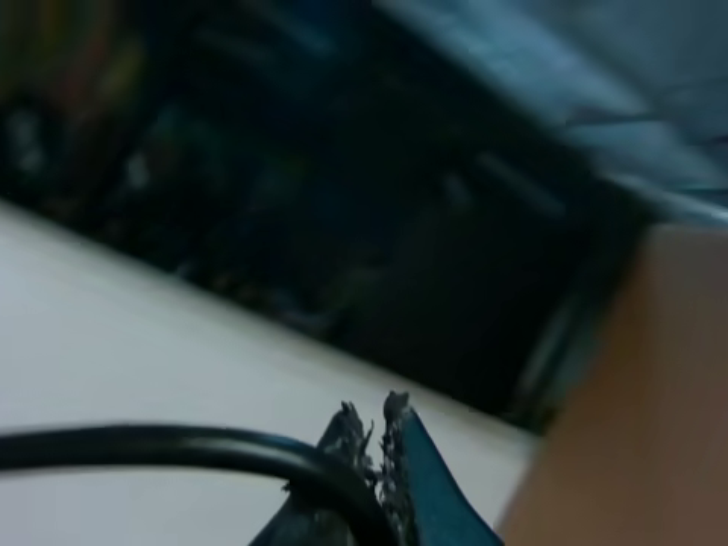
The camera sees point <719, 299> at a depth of 57.4 centimeters.
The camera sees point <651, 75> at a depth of 218.7 centimeters.
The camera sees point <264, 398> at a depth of 60.9 centimeters.
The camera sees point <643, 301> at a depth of 65.6 centimeters.
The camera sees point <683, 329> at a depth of 59.7 centimeters.
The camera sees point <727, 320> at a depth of 55.9 centimeters.
